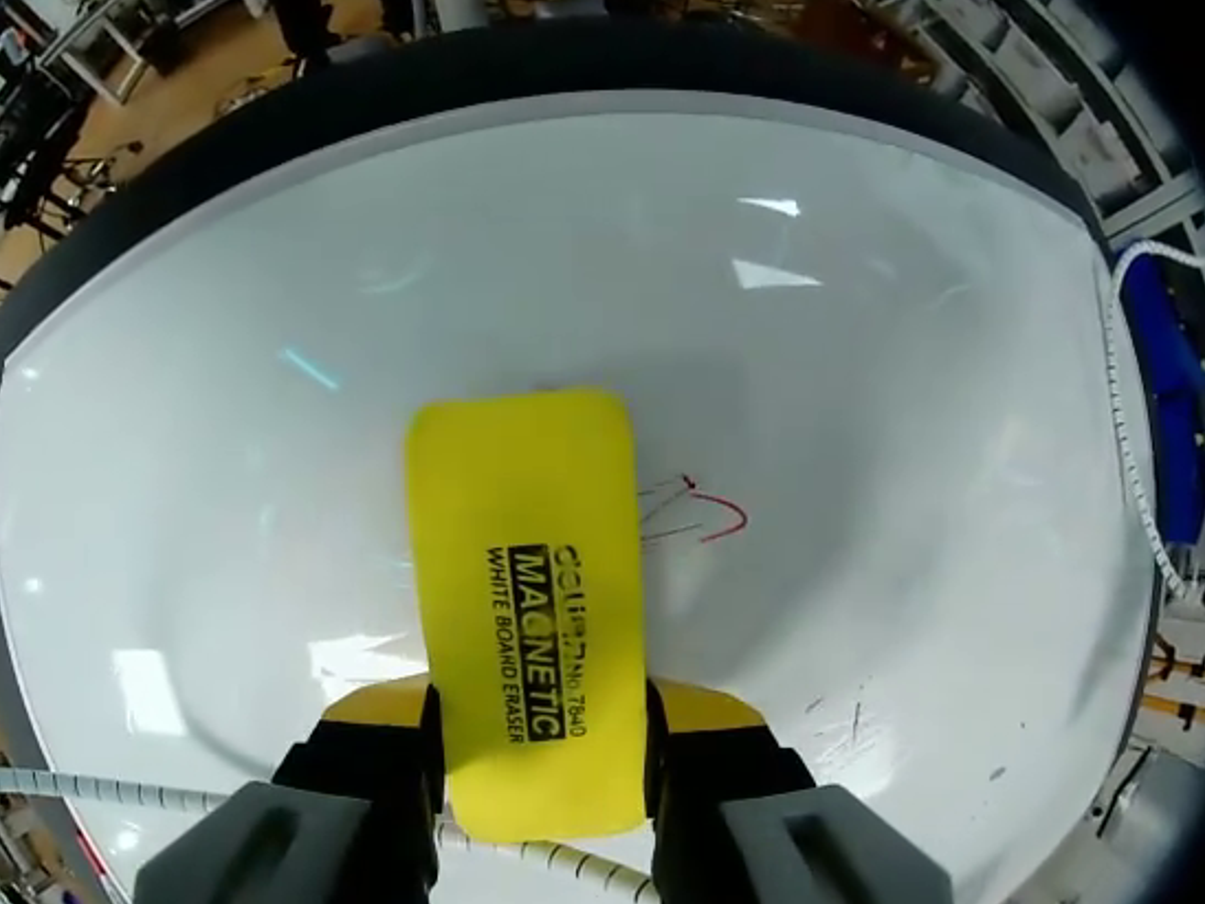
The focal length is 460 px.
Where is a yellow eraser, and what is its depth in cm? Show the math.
Pixel: (520, 482)
Edge pixels: (422, 623), (641, 609)
Size in the image = √((641 - 422)² + (623 - 609)²) = 219 px
Real size ≈ 4.7 cm
Distance from the camera = focal length × real size / size in the image = 460 × 4.7 / 219 = 9.9 cm
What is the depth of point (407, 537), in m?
0.123
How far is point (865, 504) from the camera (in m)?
0.120
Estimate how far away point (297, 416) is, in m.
0.126
